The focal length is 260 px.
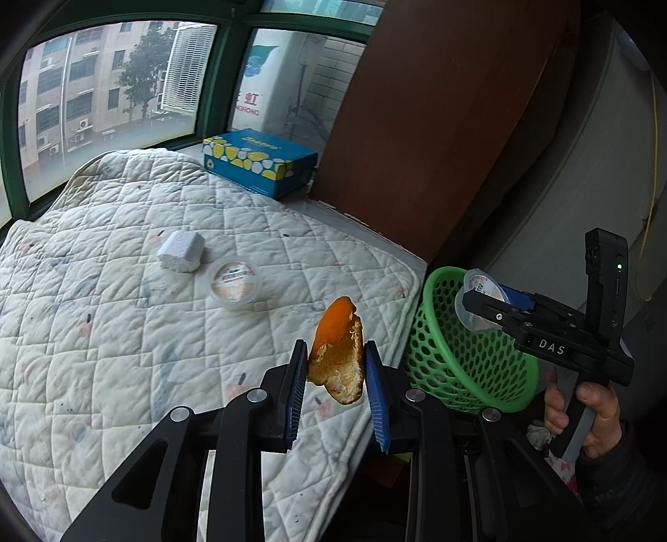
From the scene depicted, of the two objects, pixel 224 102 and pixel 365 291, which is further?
pixel 224 102

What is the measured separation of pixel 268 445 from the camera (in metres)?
0.063

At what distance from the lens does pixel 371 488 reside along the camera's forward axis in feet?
1.332

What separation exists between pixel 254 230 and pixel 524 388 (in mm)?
524

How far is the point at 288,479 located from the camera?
0.183m

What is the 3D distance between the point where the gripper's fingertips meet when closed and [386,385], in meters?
0.050

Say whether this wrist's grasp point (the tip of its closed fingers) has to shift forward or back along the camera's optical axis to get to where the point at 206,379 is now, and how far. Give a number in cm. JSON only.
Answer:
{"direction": "forward", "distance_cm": 9.8}

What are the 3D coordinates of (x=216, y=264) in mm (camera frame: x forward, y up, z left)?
(292, 24, 143)

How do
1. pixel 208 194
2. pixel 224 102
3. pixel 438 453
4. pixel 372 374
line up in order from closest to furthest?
pixel 438 453 < pixel 372 374 < pixel 208 194 < pixel 224 102

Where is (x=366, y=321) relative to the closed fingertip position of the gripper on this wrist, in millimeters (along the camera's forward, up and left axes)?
(211, -16, -46)

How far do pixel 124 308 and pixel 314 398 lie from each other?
0.255 metres

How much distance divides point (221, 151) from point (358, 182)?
0.969 ft

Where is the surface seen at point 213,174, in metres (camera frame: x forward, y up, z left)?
(0.499, 0.246, 0.269)

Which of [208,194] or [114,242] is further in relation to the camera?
[208,194]

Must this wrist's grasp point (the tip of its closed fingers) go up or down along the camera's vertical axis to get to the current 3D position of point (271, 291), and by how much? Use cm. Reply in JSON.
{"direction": "up", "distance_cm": 2.5}

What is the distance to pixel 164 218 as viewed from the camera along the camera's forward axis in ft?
1.179

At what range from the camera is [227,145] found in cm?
45.3

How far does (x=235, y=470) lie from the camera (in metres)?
0.045

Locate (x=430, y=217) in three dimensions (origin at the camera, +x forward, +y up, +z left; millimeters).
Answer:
(456, 127, -187)

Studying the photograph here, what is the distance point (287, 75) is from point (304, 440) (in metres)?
1.083

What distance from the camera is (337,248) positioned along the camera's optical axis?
1.430 ft

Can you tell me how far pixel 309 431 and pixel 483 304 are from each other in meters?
0.199

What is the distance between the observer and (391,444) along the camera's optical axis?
2.45 inches

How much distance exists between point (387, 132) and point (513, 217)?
477 mm

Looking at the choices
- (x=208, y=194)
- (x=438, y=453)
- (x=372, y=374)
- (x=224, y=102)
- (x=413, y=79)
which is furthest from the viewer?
(x=224, y=102)

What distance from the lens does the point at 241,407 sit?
7.0 cm

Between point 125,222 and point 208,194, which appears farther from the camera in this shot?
point 208,194
